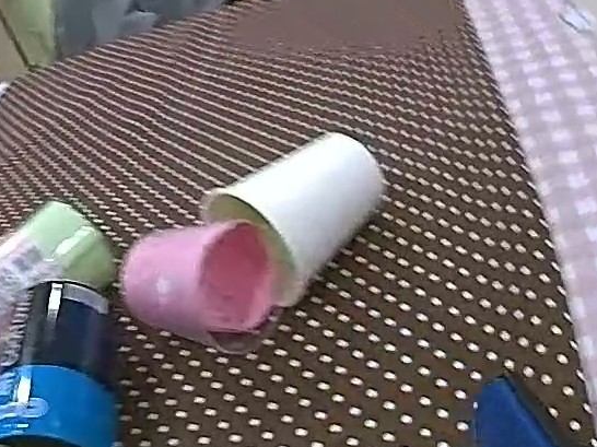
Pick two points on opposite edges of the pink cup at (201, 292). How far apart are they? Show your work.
Physical size ≈ 5.8 cm
Opposite edges: (187, 226), (211, 340)
Size in the image = sqrt((211 - 187)^2 + (340 - 226)^2) = 116 px
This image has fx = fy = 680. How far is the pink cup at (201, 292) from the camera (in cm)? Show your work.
Depth = focal length * physical size / size in the image = 680 * 5.8 / 116 = 34.0 cm
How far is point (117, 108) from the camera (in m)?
0.686
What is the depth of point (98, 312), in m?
0.352
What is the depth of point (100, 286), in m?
0.426
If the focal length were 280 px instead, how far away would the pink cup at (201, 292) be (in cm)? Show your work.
Depth = focal length * physical size / size in the image = 280 * 5.8 / 116 = 14.0 cm
